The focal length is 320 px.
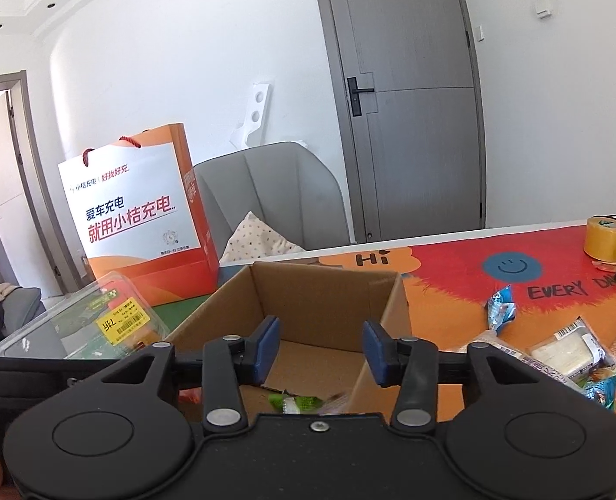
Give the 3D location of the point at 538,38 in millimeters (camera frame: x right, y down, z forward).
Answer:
(891, -828, 817)

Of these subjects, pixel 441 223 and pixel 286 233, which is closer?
pixel 286 233

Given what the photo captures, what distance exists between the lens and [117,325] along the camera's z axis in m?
0.327

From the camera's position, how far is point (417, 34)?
4.916ft

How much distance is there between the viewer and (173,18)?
1.563 metres

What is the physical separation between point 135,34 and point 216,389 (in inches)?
96.02

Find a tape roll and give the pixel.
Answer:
(605,238)

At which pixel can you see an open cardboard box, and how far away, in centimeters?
(310,302), 31.5 centimeters

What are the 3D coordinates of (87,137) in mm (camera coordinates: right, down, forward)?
(-1687, -845, 1946)

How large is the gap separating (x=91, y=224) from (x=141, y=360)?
17.72 inches

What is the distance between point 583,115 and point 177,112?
2.136m

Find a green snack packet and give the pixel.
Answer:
(295, 402)

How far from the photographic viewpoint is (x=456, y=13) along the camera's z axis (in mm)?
1389

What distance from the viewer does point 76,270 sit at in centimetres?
238.7

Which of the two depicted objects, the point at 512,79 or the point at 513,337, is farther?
the point at 512,79

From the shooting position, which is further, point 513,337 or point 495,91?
point 495,91

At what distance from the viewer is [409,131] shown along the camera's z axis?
1760 millimetres

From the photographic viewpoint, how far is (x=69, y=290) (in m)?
2.407

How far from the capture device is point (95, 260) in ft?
1.442

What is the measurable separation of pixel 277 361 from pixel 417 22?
6.404 feet

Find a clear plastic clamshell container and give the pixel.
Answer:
[106, 323]
